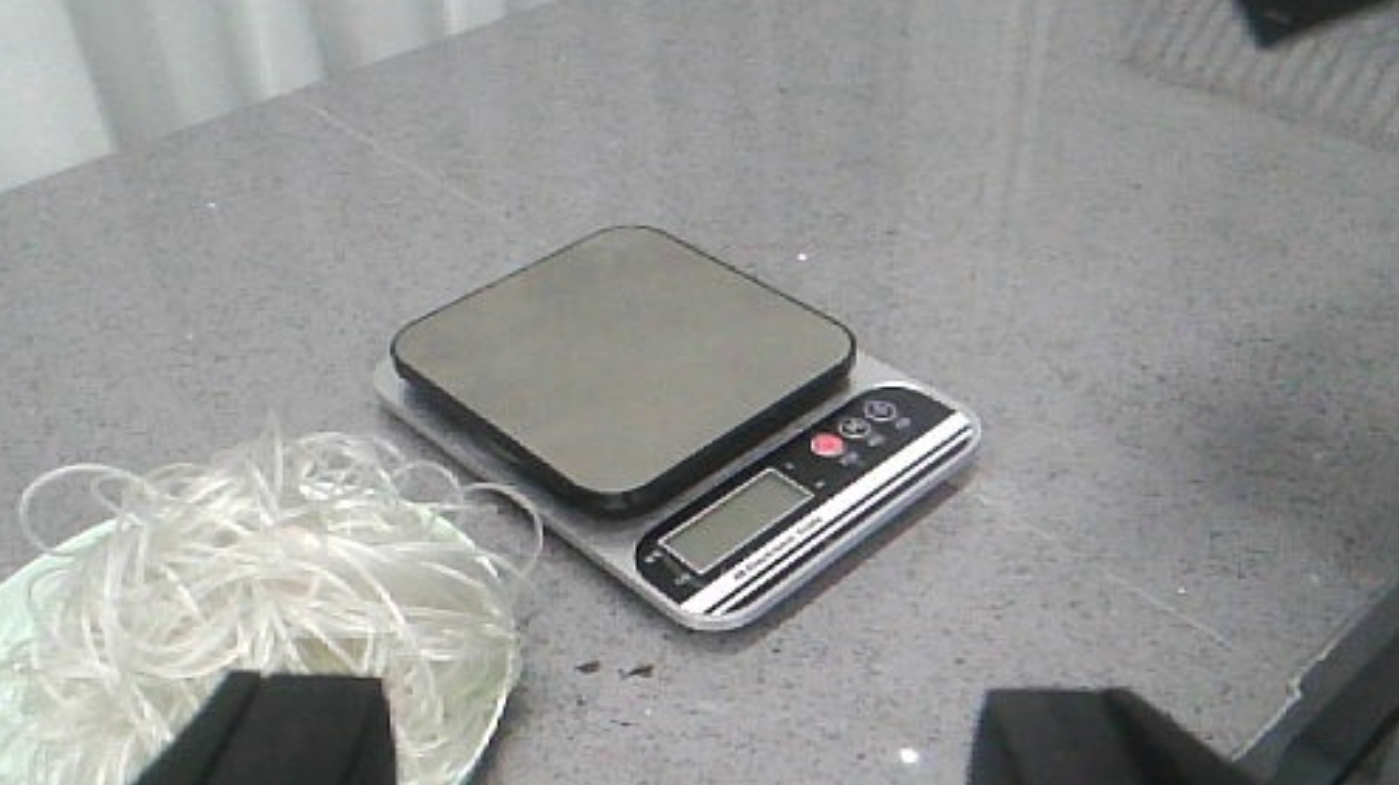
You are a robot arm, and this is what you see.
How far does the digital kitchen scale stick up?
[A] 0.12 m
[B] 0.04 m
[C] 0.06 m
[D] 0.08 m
B

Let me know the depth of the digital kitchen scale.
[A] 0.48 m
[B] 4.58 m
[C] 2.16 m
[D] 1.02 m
A

